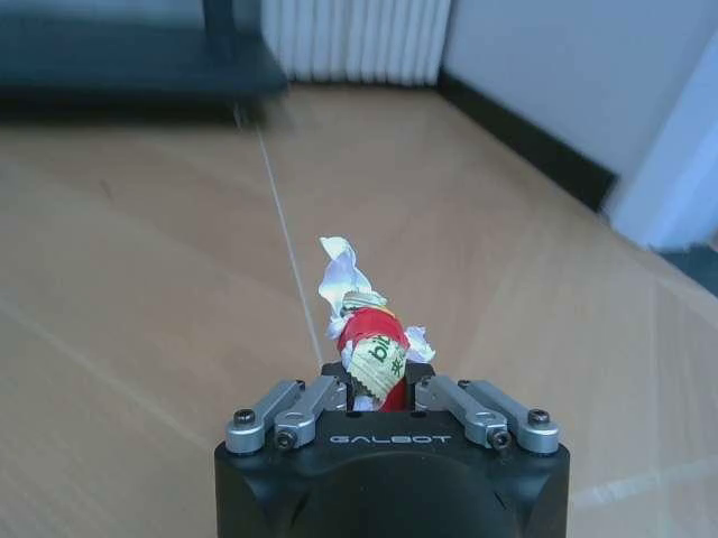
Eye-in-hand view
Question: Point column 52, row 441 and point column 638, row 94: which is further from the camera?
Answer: point column 638, row 94

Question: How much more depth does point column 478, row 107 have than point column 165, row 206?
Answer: 372 mm

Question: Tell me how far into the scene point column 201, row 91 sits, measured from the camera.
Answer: 619 mm

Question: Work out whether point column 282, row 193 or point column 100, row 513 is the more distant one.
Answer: point column 282, row 193

